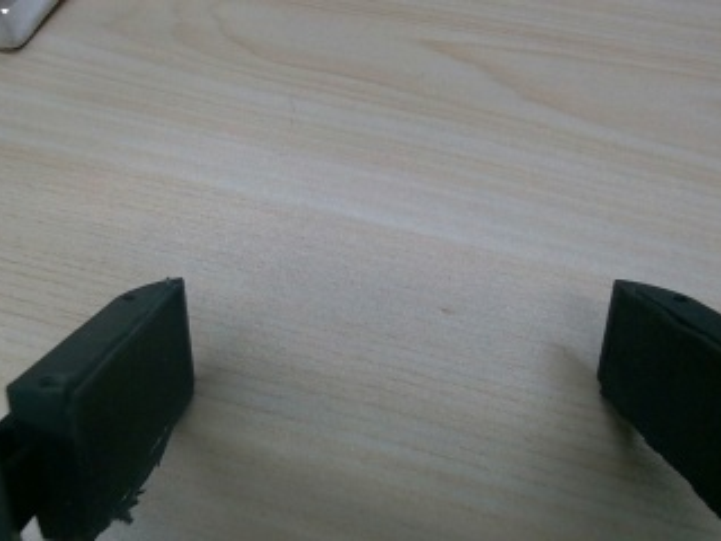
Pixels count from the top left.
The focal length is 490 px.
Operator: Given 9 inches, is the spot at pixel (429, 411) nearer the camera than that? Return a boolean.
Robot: True
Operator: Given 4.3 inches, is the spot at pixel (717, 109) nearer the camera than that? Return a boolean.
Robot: False
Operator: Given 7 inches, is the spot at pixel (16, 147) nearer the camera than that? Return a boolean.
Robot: True
